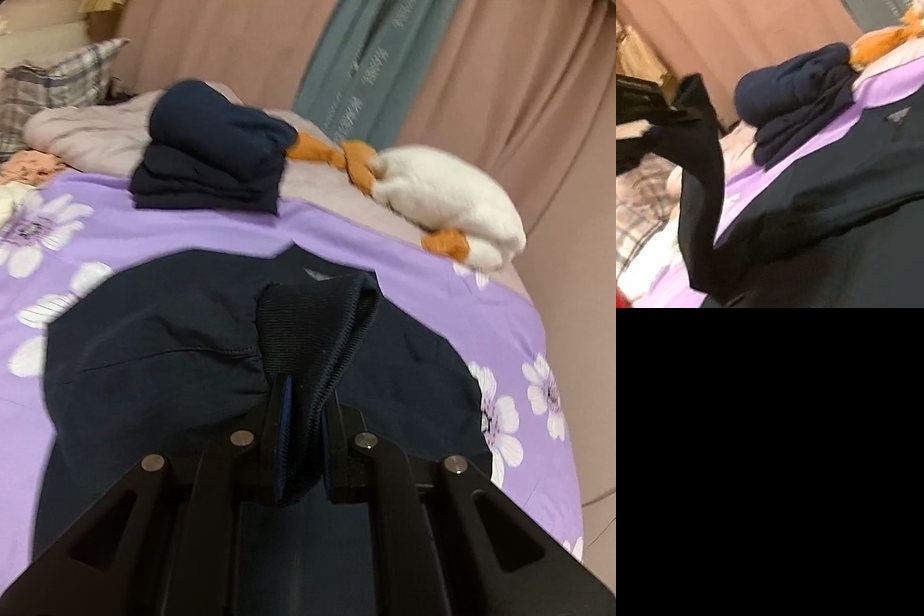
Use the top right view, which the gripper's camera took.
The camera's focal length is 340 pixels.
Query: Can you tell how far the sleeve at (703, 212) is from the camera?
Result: 34.8cm
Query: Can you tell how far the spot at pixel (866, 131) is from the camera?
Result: 56.7cm
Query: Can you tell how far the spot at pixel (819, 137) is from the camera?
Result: 77.8cm
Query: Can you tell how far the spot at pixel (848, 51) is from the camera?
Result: 88.0cm
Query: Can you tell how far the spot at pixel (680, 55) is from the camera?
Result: 184.0cm
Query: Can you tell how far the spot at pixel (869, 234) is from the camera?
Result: 32.1cm
